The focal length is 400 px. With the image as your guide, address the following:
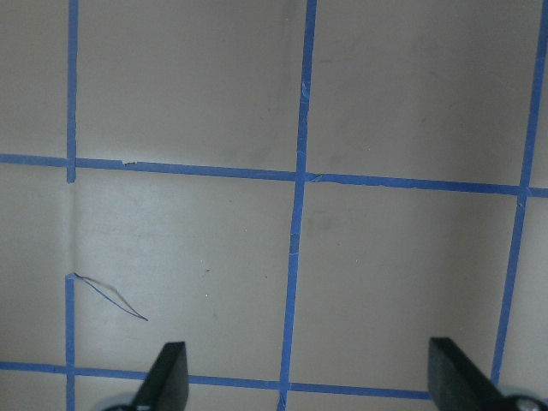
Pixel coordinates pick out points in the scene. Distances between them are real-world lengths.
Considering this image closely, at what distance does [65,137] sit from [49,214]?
0.086 m

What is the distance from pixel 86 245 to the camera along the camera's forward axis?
43.8 cm

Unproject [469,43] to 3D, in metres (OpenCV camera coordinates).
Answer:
(0.197, -0.165, 0.404)

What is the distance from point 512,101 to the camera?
0.411m

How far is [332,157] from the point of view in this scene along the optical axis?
1.382ft

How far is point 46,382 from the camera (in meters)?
0.459

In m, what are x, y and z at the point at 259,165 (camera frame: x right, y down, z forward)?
(-0.017, -0.042, 0.424)

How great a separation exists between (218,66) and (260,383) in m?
0.352

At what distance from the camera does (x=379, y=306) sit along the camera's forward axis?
0.441m

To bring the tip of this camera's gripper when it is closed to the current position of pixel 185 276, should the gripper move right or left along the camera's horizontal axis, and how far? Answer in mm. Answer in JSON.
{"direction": "left", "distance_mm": 112}

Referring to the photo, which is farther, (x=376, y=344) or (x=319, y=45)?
(x=376, y=344)

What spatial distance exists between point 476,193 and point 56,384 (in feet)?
1.704

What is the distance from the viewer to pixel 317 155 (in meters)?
0.421

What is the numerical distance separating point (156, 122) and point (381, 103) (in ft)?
0.775

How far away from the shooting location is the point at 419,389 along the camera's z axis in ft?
1.485

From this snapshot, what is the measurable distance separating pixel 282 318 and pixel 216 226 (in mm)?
126

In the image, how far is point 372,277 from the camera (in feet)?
1.434

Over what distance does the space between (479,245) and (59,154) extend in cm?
46.2

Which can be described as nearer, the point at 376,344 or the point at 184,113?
the point at 184,113

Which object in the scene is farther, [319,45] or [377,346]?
[377,346]

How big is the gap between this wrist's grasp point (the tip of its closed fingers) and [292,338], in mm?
302

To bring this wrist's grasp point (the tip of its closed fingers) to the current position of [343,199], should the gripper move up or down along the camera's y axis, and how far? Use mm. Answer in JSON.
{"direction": "up", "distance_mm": 65}

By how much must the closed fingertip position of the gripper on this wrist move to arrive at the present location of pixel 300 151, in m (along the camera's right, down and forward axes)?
(0.014, -0.115, 0.261)

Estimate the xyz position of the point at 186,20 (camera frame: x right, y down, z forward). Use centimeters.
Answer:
(-9.1, -18.8, 40.6)

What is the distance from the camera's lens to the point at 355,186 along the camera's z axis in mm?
425
